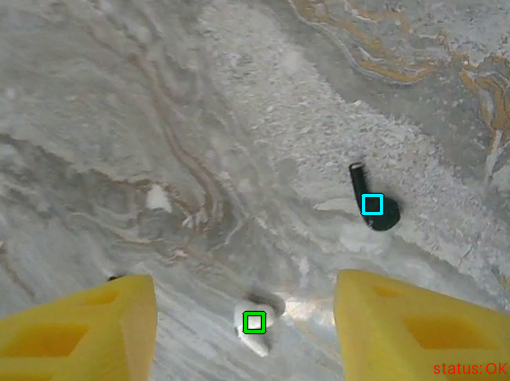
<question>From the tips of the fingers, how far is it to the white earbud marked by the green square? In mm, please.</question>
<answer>161 millimetres away.</answer>
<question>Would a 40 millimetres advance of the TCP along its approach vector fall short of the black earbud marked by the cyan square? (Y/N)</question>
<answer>Y</answer>
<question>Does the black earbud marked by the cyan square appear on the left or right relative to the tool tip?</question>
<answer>For the black earbud marked by the cyan square, it's right.</answer>
